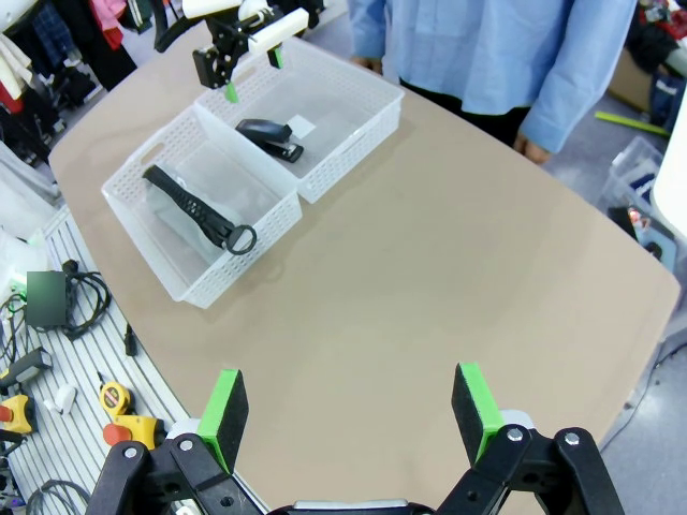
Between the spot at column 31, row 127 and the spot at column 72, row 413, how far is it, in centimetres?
263.1
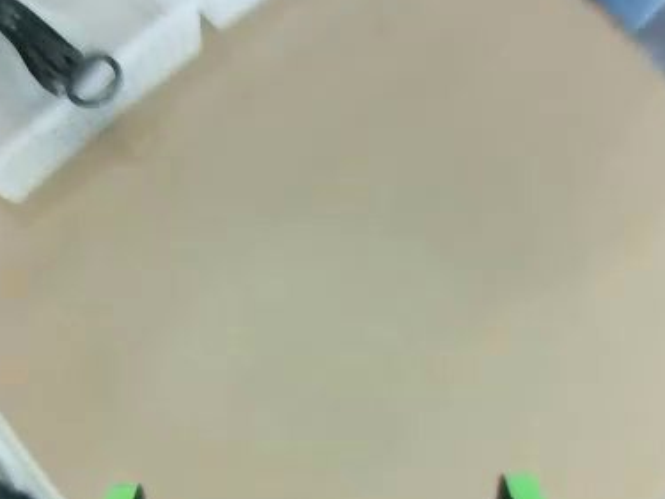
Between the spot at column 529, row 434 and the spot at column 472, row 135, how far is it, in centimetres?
22.8
